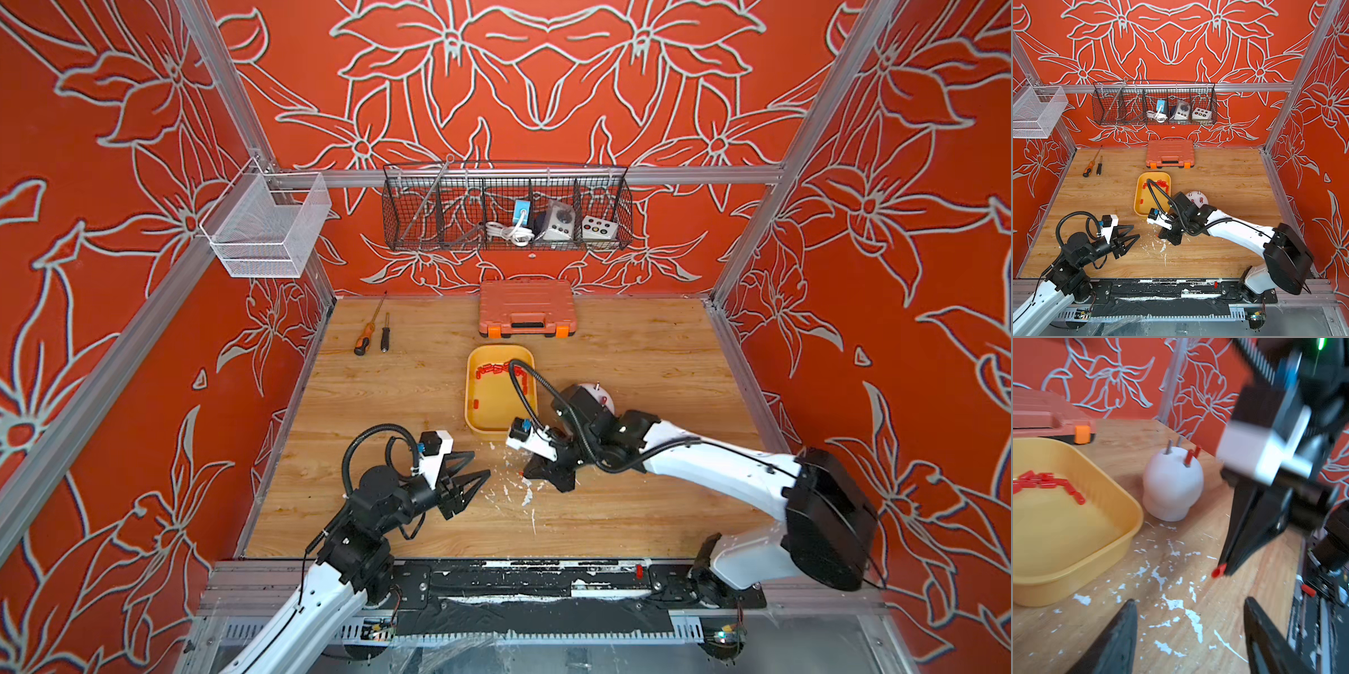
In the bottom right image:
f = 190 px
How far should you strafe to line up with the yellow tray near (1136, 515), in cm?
7.4 cm to the left
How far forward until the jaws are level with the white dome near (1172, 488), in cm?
~22.8 cm
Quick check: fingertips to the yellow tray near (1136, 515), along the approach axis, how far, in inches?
~6.7 in
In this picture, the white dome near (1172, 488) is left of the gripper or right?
left
